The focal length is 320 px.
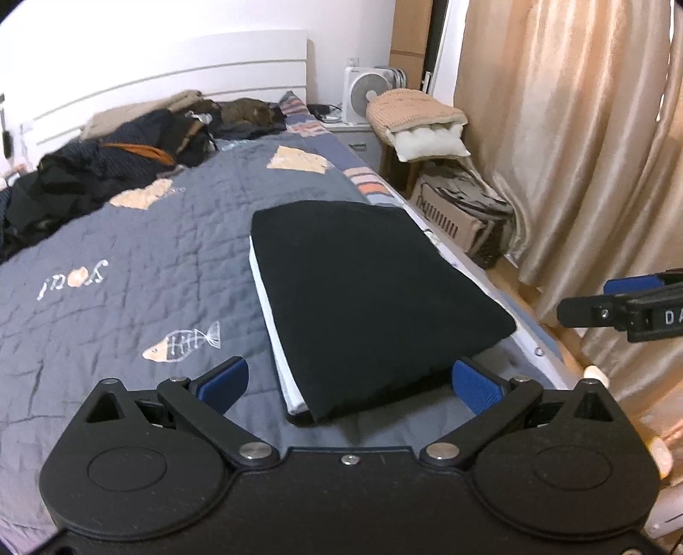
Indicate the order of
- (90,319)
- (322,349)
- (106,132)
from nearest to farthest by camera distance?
(322,349), (90,319), (106,132)

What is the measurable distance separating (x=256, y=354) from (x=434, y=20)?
1.685m

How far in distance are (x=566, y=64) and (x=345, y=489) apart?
1208 millimetres

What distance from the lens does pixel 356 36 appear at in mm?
1443

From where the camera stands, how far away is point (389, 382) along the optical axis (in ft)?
1.062

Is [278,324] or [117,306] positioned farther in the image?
[117,306]

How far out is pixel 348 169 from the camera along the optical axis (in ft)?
2.975

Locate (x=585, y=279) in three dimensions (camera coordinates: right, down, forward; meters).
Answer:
(0.800, -0.003, 0.869)

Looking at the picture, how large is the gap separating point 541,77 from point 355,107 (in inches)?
37.57

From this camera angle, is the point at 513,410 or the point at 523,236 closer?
the point at 513,410

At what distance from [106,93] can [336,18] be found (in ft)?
4.306

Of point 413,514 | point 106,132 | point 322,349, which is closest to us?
point 413,514

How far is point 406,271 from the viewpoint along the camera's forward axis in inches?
16.73

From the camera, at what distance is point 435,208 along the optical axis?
1.471 metres

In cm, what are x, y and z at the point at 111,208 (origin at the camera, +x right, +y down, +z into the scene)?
(-65.9, -20.1, 68.2)

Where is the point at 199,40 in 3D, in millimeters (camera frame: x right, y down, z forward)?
(-763, -1216, 1132)

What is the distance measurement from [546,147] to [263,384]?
1171 millimetres

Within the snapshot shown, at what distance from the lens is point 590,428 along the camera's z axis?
0.055 m

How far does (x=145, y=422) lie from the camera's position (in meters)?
0.064

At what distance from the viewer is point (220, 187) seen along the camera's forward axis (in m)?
0.778

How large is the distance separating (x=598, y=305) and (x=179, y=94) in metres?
1.661

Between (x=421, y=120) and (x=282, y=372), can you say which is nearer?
(x=282, y=372)

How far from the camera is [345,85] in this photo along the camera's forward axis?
1434 mm
